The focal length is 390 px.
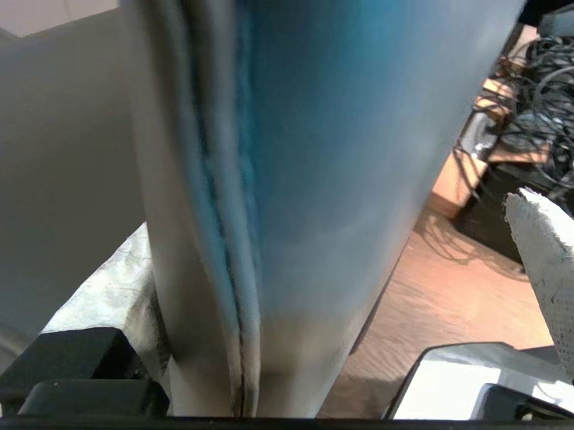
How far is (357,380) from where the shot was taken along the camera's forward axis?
0.787 meters

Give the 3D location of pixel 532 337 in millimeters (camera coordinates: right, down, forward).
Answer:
(617, 309, 908)

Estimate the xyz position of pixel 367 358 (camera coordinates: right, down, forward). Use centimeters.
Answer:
(17.7, 31.2, 82.6)

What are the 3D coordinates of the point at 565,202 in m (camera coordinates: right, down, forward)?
(0.620, -0.029, 0.802)

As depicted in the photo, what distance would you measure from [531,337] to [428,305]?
10.65 inches

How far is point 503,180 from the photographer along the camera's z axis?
0.888 metres

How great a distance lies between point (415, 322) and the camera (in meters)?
0.902

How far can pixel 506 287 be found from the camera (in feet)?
3.281

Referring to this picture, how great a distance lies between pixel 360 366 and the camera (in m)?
0.809

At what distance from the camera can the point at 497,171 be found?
890 millimetres

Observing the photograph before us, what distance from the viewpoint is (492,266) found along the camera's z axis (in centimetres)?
102.2

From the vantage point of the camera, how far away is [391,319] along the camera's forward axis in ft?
2.957

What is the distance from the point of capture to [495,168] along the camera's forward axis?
0.890 m
